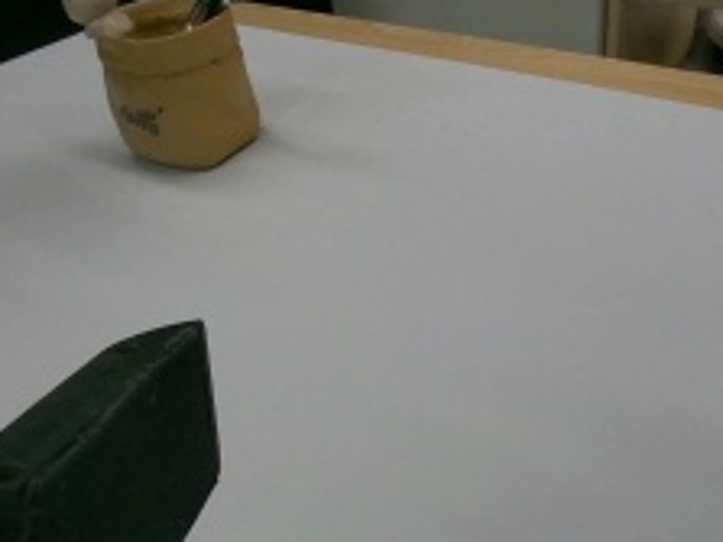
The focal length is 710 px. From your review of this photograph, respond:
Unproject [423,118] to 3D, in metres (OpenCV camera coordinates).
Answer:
(0.040, -0.095, 0.443)

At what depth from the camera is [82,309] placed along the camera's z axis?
0.336m

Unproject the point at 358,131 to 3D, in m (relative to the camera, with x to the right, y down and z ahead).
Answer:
(0.000, -0.085, 0.439)

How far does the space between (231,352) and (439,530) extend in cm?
12.2

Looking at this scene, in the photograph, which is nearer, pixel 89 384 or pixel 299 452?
pixel 89 384

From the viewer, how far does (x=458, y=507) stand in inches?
8.56

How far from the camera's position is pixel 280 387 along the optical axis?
275mm

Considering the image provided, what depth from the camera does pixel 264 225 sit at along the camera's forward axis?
0.369 meters

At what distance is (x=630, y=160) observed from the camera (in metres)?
0.367

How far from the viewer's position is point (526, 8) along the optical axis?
5.043 ft

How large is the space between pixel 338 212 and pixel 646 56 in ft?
5.068

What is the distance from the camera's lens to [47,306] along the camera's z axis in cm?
34.2

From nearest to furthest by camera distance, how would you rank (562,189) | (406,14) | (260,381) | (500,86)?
(260,381) < (562,189) < (500,86) < (406,14)

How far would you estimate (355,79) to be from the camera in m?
0.508

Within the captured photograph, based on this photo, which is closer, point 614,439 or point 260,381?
point 614,439

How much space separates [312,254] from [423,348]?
8.8cm

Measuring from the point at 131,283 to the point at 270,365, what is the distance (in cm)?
9.8

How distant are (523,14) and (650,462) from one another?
1.499 meters

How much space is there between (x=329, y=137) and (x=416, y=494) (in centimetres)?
26.6

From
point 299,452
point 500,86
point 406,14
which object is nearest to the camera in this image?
point 299,452

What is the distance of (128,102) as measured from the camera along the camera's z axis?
414mm

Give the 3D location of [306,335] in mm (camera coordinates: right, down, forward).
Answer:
(-22, 27, 297)
